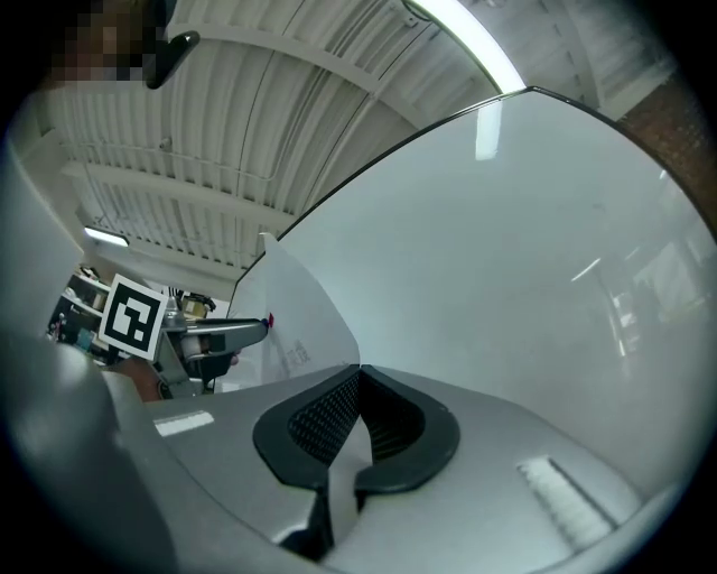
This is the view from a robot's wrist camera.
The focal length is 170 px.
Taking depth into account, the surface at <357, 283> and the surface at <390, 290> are forty-four millimetres apart.
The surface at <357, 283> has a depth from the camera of one hundred eighty-three millimetres.
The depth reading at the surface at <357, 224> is two hundred twenty-four millimetres.
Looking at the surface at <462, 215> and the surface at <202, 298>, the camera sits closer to the surface at <462, 215>.
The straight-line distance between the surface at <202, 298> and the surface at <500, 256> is three thousand four hundred sixty-seven millimetres.
